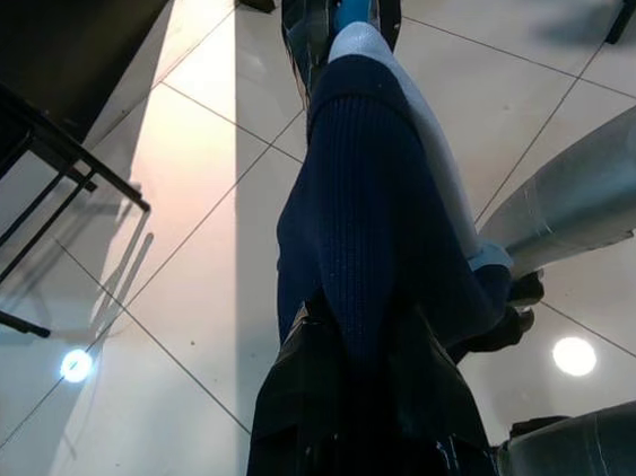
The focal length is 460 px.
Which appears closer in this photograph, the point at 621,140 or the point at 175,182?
the point at 621,140

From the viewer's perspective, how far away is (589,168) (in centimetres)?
37.2

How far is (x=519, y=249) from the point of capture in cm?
46.8

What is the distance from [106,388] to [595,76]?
126.5cm

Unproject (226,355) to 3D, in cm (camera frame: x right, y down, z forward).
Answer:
(-18.7, 23.9, 92.0)

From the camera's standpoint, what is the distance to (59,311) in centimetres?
100.3

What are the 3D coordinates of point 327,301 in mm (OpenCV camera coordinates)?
(1, 11, 79)

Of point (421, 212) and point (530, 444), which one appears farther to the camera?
point (530, 444)

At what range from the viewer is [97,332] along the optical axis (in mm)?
971

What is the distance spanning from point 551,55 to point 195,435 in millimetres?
1155

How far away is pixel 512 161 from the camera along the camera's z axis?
0.99 metres

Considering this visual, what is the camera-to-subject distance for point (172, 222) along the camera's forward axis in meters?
1.06

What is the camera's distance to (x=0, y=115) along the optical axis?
0.85 m

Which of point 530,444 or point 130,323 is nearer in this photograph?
point 530,444

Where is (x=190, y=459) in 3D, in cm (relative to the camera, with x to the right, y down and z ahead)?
(-24.1, 41.6, 85.4)

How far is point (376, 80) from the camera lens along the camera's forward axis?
0.09 metres

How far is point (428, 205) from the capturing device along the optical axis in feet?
0.29

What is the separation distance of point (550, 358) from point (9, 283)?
3.845 ft

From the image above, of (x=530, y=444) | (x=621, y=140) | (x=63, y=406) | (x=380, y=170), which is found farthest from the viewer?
(x=63, y=406)

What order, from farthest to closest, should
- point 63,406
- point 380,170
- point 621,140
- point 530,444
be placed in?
1. point 63,406
2. point 530,444
3. point 621,140
4. point 380,170

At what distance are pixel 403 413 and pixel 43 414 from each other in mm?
1081

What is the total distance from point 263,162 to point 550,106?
673 mm
